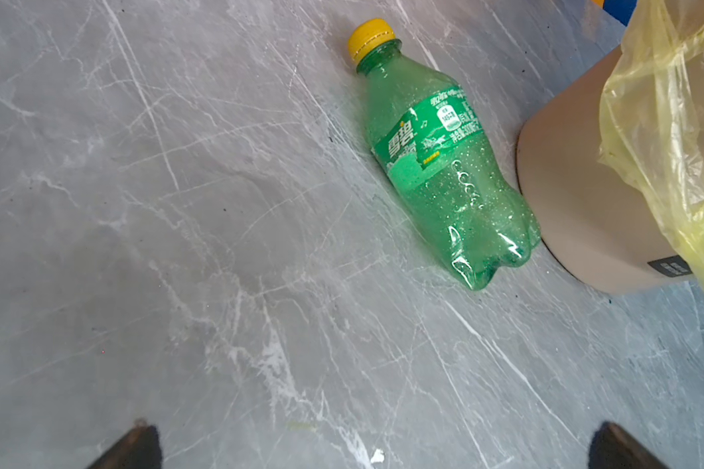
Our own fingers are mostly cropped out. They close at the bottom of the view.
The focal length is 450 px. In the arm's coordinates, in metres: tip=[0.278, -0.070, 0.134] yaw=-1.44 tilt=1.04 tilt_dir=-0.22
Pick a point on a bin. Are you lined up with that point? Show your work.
Bin: at (568, 192)
Going straight down, the gripper lands at: (223, 450)
Offset right in the image: about 0.204 m
Offset up in the image: about 0.147 m
Image right, in the arm's axes = (cos(yaw), sin(yaw)) = (cos(-1.44), sin(-1.44)) = (0.130, -0.991)
Image up, in the arm's axes = (-sin(yaw), cos(yaw)) = (0.991, 0.130)
Move = offset right * image right + offset up * image up = 0.204 * (0.130, -0.991) + 0.147 * (0.991, 0.130) = (0.172, -0.183) m
Target = tip + move = (0.278, -0.070) + (0.172, -0.183) = (0.450, -0.253) m
Distance to move = sqrt(0.172^2 + (-0.183)^2) = 0.251 m
Lined up (within 0.02 m)? 0.251 >= 0.02, so no
